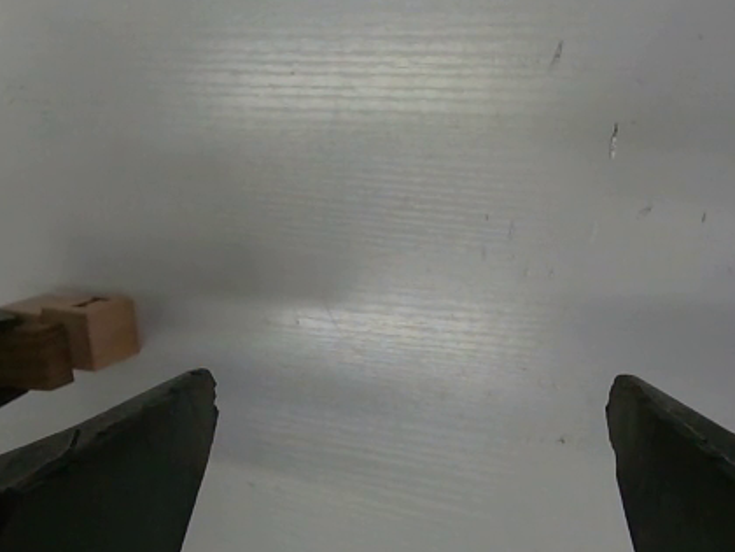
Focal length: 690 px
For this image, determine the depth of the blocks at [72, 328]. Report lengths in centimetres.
approximately 33.7 centimeters
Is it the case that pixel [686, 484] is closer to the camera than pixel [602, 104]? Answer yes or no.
yes
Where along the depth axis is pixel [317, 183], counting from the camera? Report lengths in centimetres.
approximately 29.9 centimeters
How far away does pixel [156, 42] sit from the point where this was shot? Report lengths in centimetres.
approximately 32.0 centimeters
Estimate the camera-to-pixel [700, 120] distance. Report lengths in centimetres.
approximately 22.8 centimeters
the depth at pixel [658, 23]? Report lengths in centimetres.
approximately 22.8 centimeters
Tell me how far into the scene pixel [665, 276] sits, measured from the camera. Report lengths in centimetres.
approximately 24.4 centimeters
